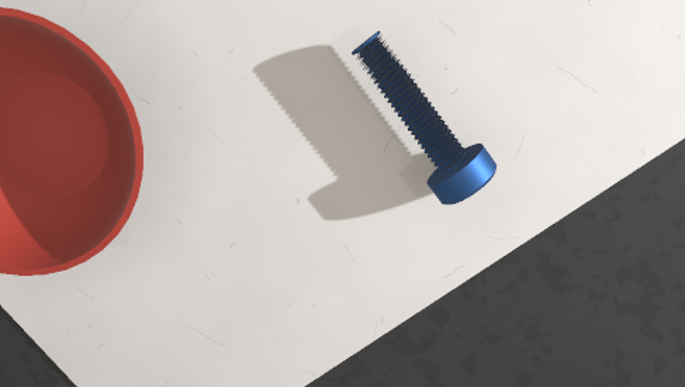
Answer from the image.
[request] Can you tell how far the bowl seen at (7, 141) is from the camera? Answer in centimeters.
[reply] about 30.5cm
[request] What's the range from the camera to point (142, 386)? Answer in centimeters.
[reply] about 34.0cm
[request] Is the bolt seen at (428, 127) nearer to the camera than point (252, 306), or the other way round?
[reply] the bolt seen at (428, 127)
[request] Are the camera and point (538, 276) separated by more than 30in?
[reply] nope
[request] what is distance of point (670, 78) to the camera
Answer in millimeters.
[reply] about 298mm
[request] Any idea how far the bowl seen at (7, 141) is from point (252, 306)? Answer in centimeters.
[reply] about 14.1cm
